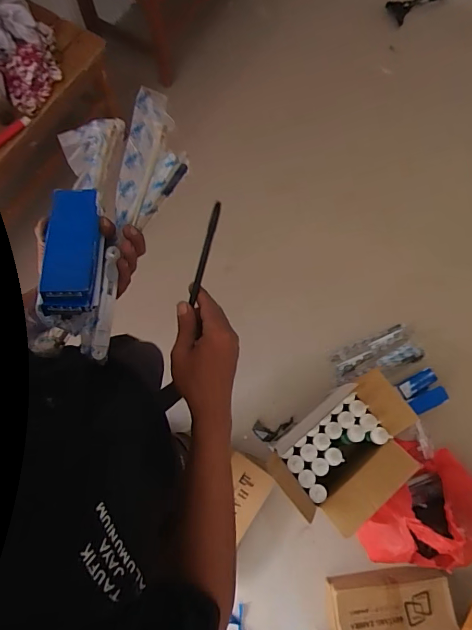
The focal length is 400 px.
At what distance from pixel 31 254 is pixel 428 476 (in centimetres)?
148.0

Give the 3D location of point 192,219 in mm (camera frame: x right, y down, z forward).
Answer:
(-211, -462, 1952)

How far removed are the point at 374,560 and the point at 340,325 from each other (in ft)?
2.61

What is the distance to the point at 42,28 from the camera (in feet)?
4.10

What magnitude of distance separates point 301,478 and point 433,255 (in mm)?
928

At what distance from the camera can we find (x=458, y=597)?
48.12 inches

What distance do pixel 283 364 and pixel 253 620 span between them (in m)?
0.84

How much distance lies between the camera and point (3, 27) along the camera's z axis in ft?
3.75

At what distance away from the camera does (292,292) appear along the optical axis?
1671 mm

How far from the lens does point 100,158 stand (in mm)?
560

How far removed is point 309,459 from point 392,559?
396 millimetres

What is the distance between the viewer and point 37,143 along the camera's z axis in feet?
4.15

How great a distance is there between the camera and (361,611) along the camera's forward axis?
120.7cm

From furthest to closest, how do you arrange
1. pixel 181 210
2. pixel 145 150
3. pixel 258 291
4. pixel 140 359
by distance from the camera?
pixel 181 210, pixel 258 291, pixel 140 359, pixel 145 150

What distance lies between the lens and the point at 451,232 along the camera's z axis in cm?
146.5

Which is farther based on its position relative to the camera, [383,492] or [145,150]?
[383,492]

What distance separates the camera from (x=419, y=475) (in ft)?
4.48

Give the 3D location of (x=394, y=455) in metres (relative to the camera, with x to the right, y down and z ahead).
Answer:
(0.459, 0.405, 1.163)

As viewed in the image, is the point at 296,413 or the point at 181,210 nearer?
the point at 296,413

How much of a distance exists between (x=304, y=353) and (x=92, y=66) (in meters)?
1.20

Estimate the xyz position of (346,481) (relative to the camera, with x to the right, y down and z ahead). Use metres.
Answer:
(0.314, 0.475, 1.147)

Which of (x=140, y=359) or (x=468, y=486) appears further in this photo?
(x=468, y=486)

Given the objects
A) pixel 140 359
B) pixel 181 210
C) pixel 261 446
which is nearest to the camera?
pixel 140 359
